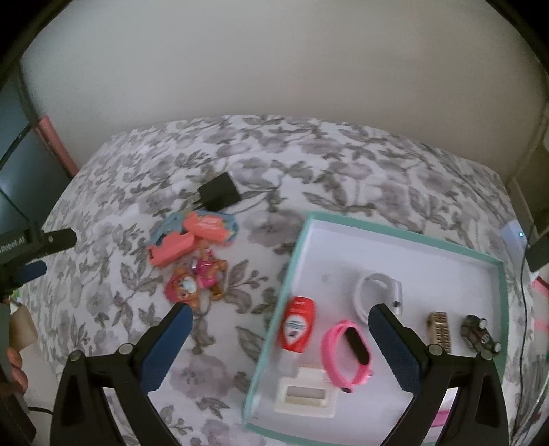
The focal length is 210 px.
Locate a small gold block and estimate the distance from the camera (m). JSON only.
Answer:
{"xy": [439, 326], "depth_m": 0.146}

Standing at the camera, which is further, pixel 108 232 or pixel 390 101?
pixel 390 101

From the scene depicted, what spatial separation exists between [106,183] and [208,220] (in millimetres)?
390

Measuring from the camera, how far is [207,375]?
6.73 inches

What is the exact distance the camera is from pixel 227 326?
0.202m

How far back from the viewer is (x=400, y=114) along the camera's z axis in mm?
365

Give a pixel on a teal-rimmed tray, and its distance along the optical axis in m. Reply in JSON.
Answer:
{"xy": [385, 231], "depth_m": 0.219}

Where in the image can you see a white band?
(375, 292)

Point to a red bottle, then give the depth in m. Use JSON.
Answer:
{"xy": [296, 323], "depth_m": 0.176}

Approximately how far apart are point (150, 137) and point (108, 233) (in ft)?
1.093

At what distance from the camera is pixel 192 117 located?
530mm

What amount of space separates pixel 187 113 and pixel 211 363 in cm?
61.1

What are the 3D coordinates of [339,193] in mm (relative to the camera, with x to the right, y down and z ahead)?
(89, -42, 280)

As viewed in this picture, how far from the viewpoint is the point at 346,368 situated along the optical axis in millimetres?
160

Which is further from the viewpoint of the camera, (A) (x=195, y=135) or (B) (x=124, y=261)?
(A) (x=195, y=135)

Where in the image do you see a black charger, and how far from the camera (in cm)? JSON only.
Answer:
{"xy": [217, 196], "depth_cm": 27.6}

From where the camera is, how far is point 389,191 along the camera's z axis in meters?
0.270

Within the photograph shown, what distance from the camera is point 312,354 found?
0.174 metres

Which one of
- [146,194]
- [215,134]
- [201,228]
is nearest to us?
[201,228]

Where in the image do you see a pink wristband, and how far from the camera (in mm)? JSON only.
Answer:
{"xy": [347, 350], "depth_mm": 171}

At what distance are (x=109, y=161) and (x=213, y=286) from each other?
1.874 feet

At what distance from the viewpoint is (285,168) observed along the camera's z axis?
1.074ft

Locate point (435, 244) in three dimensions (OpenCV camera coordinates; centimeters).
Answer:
(19.2, 2.1, 20.1)
